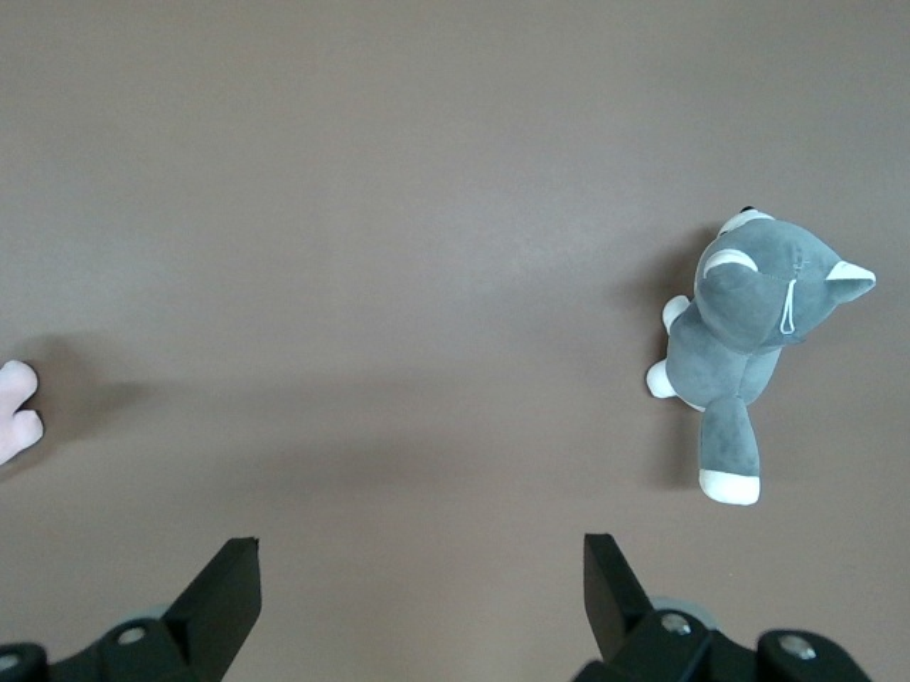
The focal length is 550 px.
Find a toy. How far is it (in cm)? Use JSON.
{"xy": [20, 426], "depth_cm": 57.8}
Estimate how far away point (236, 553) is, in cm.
14.1
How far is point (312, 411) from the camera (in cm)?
60.7
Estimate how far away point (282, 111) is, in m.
0.58
